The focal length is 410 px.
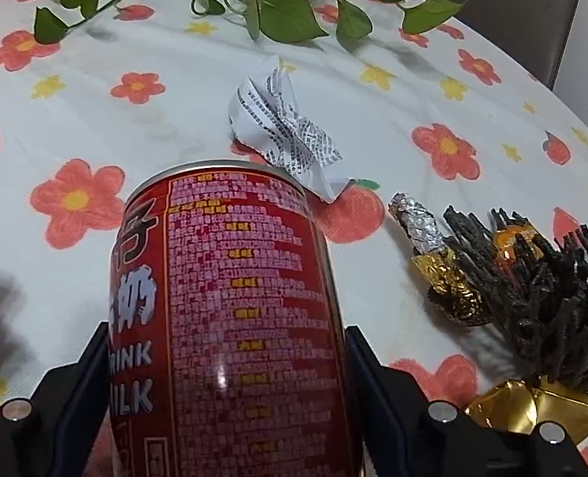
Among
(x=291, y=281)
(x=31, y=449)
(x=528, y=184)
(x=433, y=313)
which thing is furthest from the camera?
(x=528, y=184)

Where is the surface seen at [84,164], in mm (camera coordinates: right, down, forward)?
(-116, -42, 202)

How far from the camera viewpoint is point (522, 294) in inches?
6.46

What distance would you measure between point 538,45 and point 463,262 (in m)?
0.765

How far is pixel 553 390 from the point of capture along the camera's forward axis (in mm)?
152

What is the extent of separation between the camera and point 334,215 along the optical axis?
0.721ft

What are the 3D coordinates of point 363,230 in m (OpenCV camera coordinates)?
(0.038, -0.004, 0.219)

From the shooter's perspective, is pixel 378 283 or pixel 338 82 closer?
pixel 378 283

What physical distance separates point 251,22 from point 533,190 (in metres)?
0.263

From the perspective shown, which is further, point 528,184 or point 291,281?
point 528,184

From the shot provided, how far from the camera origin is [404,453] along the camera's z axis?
7.1 cm

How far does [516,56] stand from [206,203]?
848 millimetres

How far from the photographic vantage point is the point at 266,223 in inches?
3.79

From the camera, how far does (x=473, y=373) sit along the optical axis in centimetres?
19.0

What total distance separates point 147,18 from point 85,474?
33.0 centimetres

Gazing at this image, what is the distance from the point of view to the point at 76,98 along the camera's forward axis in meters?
0.226

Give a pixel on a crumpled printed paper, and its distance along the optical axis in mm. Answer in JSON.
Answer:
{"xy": [283, 130], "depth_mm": 213}

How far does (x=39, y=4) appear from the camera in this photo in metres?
0.284

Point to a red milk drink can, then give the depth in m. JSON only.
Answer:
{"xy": [237, 347], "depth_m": 0.079}
